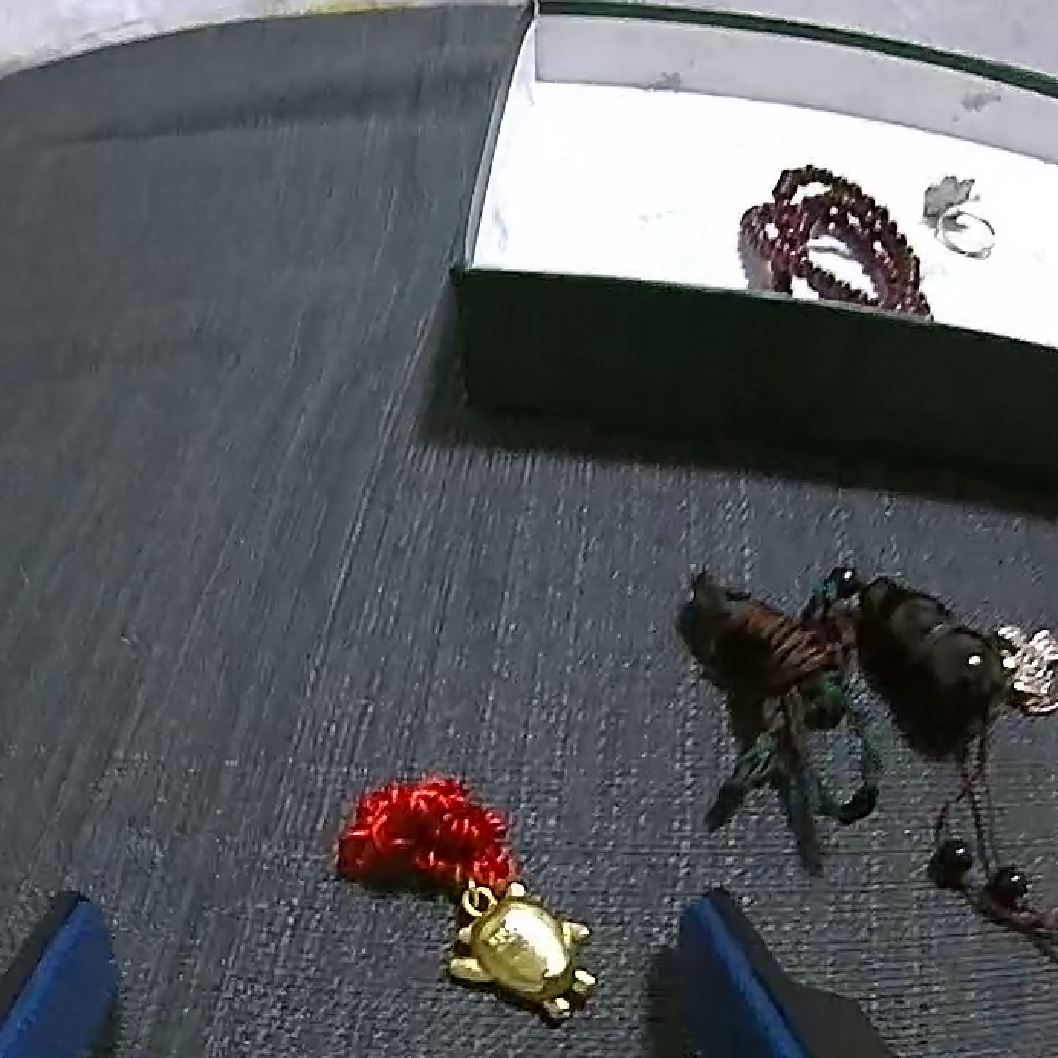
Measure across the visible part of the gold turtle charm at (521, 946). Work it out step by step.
Actual size ≈ 1.9 cm
Edge pixels: (465, 921), (596, 980)
Size in pixels = √((596 − 465)² + (980 − 921)²) = 144 px
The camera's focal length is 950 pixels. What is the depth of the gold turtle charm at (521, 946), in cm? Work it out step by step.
Depth = focal length × actual size / size in pixels = 950 × 1.9 / 144 = 12.5 cm
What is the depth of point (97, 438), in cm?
19.5
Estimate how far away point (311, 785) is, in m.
0.143
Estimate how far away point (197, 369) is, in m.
0.206
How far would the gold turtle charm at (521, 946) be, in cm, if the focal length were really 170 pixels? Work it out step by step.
Depth = focal length × actual size / size in pixels = 170 × 1.9 / 144 = 2.2 cm
